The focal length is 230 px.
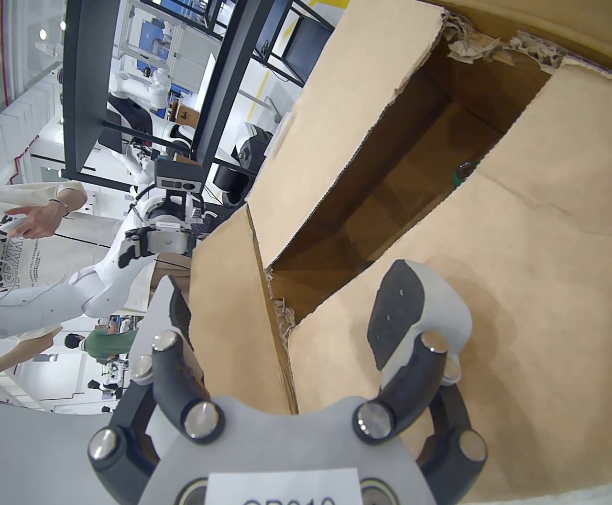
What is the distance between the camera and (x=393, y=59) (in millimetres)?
130

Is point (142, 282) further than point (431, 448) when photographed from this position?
Yes

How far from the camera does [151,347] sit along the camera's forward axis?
0.08 metres

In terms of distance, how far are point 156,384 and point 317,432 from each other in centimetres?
4.8

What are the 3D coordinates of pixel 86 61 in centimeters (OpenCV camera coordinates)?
(-48.5, -43.2, 45.9)

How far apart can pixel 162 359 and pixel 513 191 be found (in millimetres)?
135

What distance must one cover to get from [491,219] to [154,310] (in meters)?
0.14

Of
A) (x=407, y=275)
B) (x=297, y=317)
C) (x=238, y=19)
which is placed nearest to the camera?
(x=407, y=275)

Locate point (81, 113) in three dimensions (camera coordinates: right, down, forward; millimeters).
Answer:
(-533, -337, 509)

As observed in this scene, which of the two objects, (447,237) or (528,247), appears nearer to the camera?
(528,247)

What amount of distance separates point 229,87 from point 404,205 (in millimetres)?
516

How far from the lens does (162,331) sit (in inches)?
3.25

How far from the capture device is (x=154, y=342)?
0.250ft

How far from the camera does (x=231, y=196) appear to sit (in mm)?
1395

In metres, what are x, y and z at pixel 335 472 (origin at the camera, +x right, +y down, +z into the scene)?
(0.008, 0.049, 0.050)

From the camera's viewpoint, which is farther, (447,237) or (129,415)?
(447,237)

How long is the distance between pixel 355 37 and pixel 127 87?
154.4 centimetres

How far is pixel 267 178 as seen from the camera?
26.0 centimetres

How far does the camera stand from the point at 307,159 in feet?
0.64

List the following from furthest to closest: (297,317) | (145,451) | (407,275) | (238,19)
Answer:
1. (238,19)
2. (297,317)
3. (407,275)
4. (145,451)

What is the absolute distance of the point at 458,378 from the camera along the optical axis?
0.07 meters

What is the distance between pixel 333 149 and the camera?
0.17 metres

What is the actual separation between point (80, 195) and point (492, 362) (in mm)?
1100
